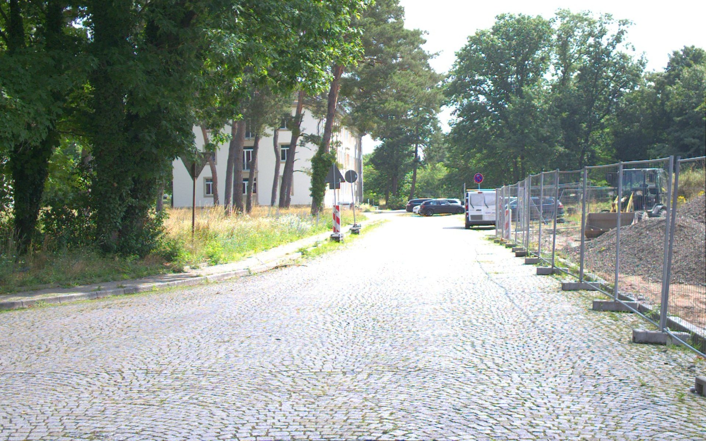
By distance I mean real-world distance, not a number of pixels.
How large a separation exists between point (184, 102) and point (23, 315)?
7659mm

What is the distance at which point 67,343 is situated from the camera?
46.4 ft

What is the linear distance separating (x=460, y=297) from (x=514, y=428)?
10.4 meters

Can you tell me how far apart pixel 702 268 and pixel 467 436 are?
60.9 ft

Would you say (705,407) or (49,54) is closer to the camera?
(705,407)

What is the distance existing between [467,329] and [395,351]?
2.19 metres

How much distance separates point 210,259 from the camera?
2945 cm

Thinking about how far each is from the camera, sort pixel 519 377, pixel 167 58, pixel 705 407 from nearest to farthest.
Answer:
pixel 705 407
pixel 519 377
pixel 167 58

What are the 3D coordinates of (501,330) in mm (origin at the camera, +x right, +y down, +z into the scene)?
(1753, 1324, 14672)

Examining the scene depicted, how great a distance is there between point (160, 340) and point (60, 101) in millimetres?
11160

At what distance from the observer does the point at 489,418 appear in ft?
29.2

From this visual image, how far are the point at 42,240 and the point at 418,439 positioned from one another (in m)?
19.9

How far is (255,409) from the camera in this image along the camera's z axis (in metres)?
9.20

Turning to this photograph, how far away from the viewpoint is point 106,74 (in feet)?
85.6

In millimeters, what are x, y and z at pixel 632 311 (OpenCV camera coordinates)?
(3758, 1264, 16802)

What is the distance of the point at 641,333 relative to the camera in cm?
1457

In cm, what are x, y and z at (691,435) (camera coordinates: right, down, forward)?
(226, 145, 837)

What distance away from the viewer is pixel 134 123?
26810mm

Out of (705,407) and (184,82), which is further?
(184,82)

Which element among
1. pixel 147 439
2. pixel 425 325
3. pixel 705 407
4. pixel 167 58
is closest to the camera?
pixel 147 439

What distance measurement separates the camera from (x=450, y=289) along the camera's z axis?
2071 centimetres

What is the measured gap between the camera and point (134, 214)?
2771 centimetres

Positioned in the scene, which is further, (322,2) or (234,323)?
(322,2)
